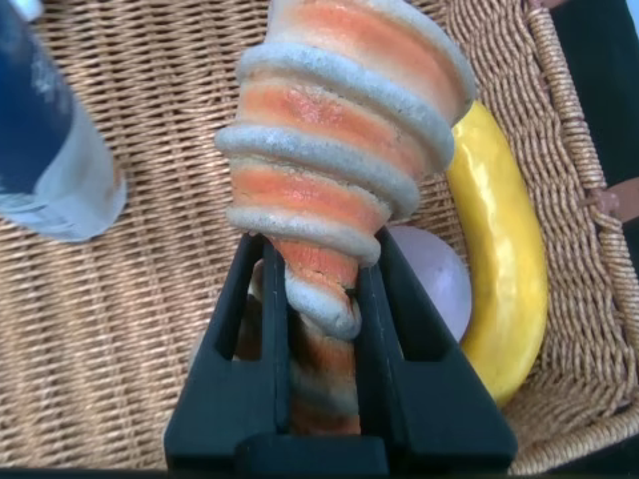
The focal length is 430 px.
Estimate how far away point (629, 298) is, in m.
0.200
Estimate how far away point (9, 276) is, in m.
0.218
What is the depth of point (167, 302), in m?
0.225
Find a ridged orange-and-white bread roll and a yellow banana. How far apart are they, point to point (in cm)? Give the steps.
Ridged orange-and-white bread roll: at (356, 75), depth ≈ 8.6 cm
Yellow banana: at (501, 341), depth ≈ 21.3 cm
Difference across the image ≈ 12.5 cm
Depth difference = 21.3 − 8.6 = 12.7 cm
Straight-line distance = √(difference across the image² + depth difference²) = √(12.5² + 12.7²) = 17.8 cm
